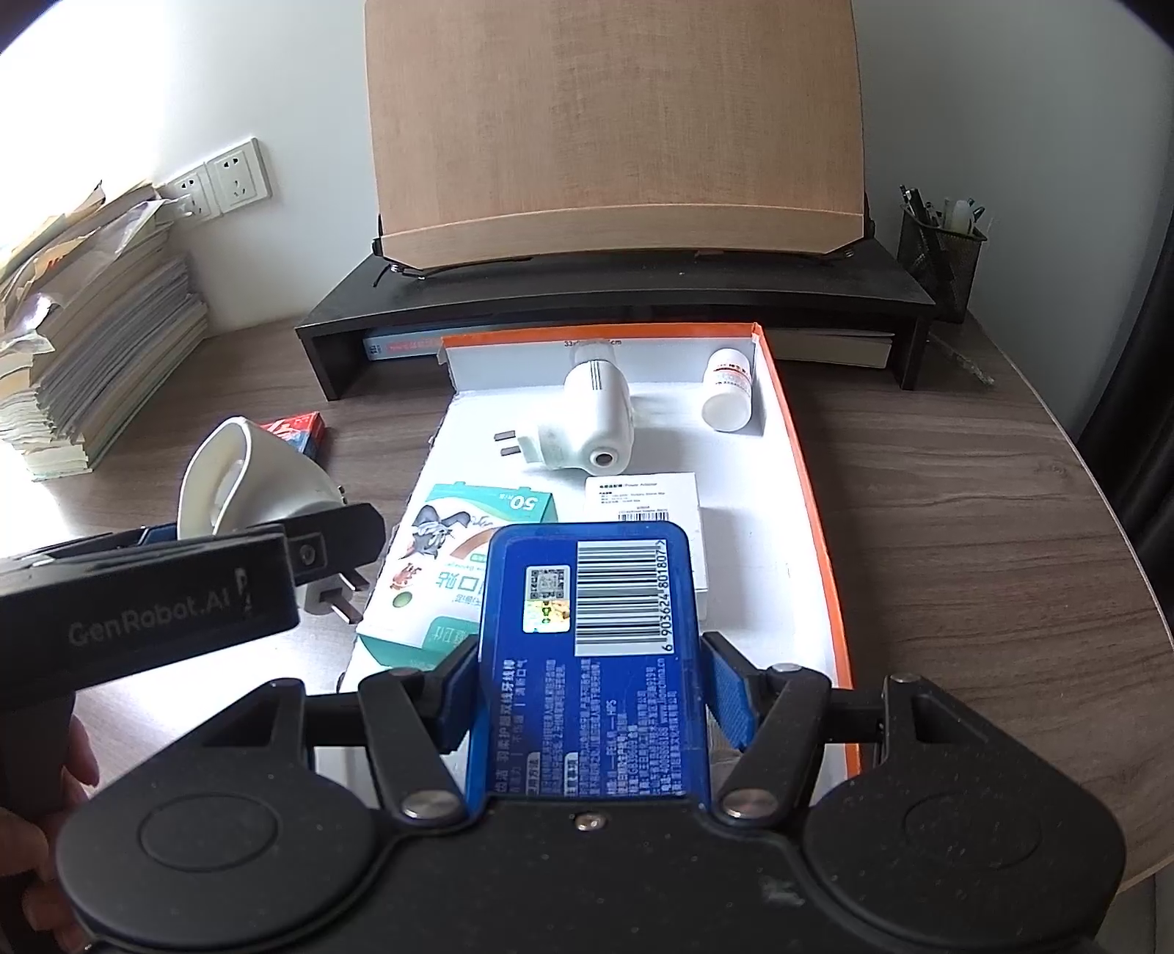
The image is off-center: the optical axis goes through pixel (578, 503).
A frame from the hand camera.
- What translation vector, in millimetres, points from the camera to the barcode? Axes: x forward, y left, z up.
= 121, -1, -30
- Give three numbers, x, y, z, in millimetres: the position of the small white bottle relative to the camera, with axes x forward, y left, z up.
= 323, -83, 77
